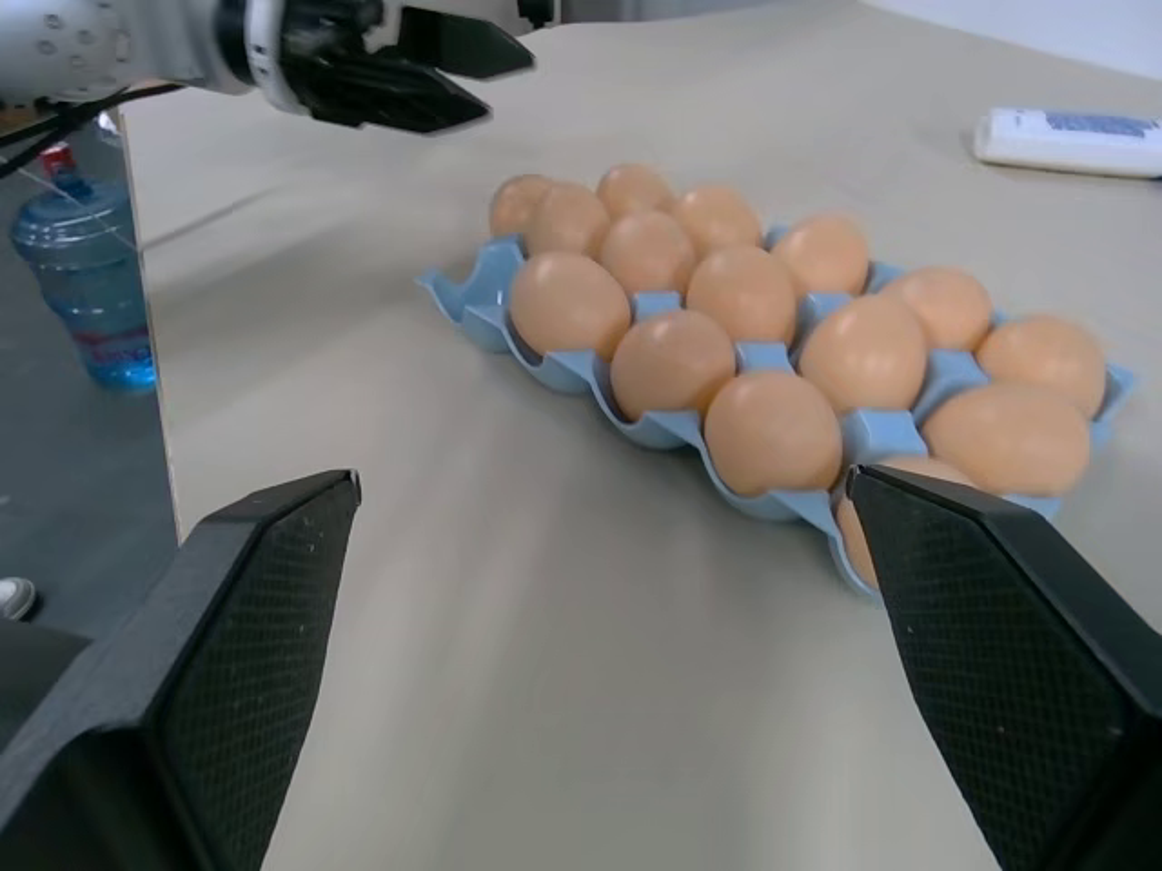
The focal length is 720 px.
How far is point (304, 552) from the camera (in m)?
0.082
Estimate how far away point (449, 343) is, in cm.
33.1
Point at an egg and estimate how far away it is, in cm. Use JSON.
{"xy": [676, 354], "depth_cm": 25.1}
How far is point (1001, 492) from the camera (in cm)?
23.0
